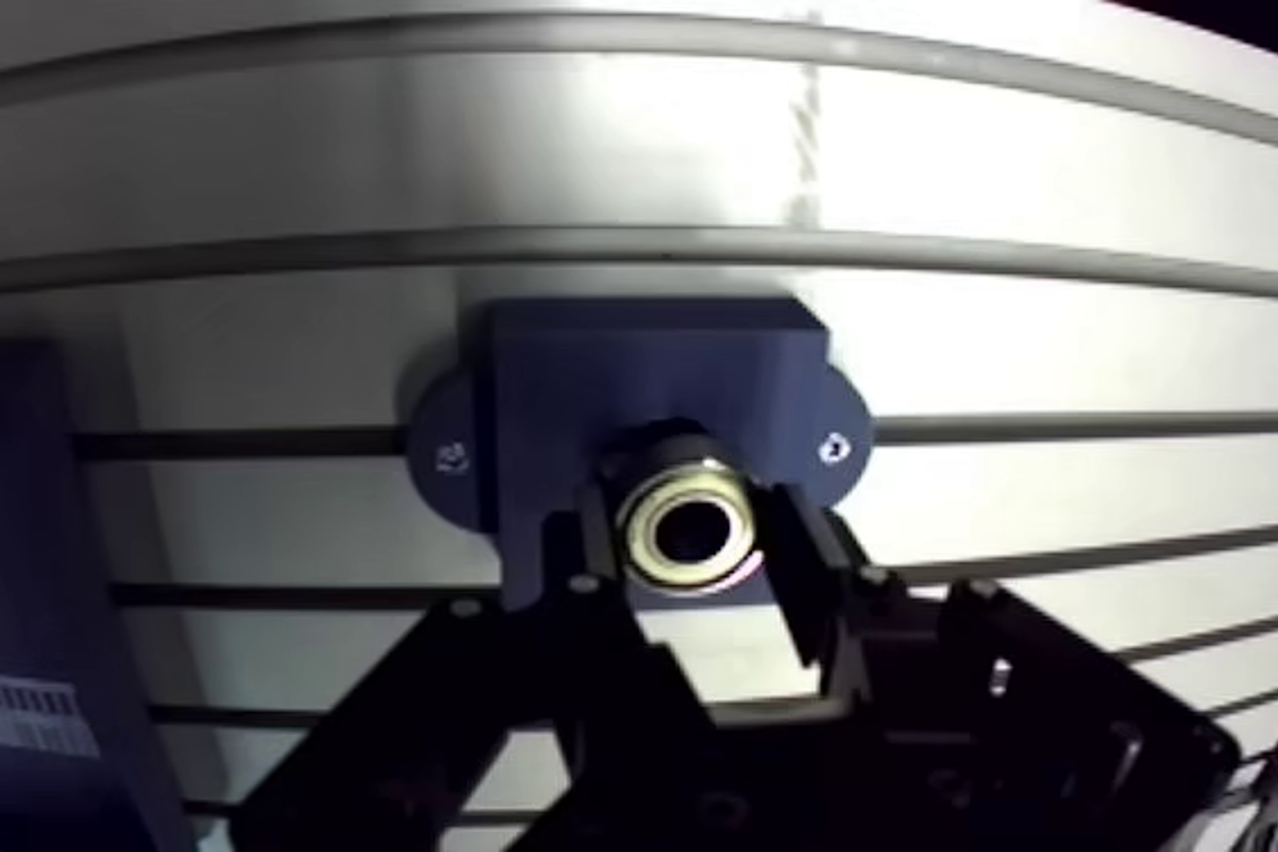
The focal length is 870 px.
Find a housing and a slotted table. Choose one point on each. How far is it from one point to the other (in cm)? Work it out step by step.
Housing: pixel (637, 375), depth ≈ 18.8 cm
Slotted table: pixel (492, 139), depth ≈ 18.7 cm
Difference in the image plane ≈ 6.2 cm
Depth difference = 18.8 - 18.7 = 0.1 cm
Straight-line distance = sqrt(difference in the image plane^2 + depth difference^2) = sqrt(6.2^2 + 0.1^2) = 6.2 cm
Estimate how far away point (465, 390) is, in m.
0.206
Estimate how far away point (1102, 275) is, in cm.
20.8
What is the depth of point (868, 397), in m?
0.219
